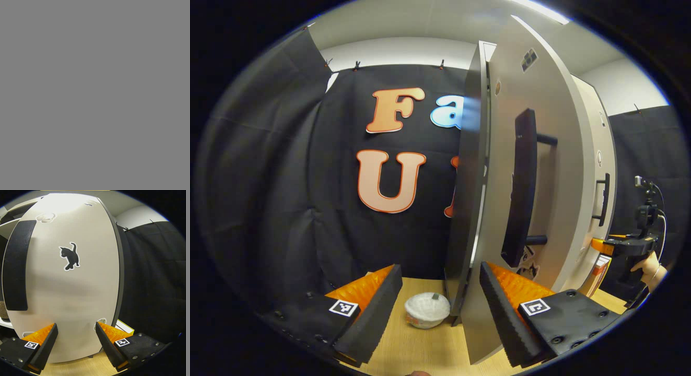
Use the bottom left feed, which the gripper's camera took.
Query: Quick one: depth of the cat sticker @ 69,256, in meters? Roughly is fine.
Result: 0.13 m
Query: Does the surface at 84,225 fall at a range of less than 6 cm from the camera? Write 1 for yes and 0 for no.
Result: 0
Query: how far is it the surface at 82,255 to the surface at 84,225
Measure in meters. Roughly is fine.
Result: 0.09 m
